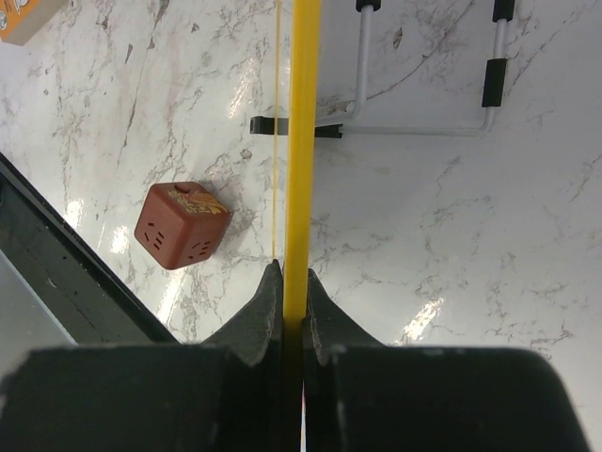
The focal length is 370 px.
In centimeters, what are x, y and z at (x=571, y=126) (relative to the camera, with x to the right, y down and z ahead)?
(15.5, -5.7, 20.8)

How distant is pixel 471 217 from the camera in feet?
0.79

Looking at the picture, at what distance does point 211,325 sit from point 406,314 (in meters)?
0.21

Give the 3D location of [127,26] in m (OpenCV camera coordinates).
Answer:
(-0.180, -0.209, 0.381)

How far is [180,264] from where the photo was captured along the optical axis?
0.32 metres

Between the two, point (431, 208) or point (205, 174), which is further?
point (205, 174)

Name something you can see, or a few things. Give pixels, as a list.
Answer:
- wire stand (414, 130)

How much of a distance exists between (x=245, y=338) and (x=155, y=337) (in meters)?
0.40

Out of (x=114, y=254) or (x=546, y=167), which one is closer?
(x=546, y=167)

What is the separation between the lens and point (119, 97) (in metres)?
0.40

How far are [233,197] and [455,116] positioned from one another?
0.20 meters

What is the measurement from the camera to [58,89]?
0.46m

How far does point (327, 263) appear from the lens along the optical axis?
30.1 cm

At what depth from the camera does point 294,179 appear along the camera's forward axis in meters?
0.09

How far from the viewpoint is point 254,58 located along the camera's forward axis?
1.011 ft

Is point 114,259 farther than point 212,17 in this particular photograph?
Yes

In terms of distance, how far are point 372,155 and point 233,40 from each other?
0.16 m

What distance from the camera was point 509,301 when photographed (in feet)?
0.78
